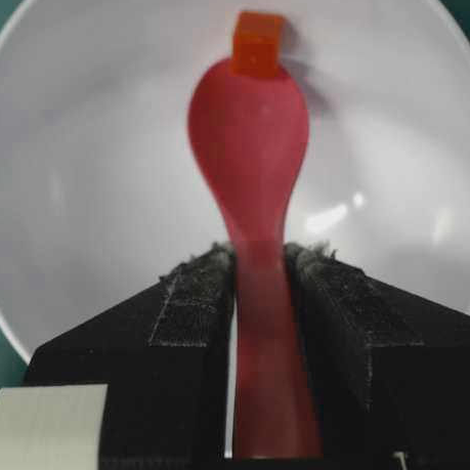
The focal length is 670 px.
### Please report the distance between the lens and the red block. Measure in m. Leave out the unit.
0.194

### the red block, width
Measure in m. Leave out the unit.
0.014

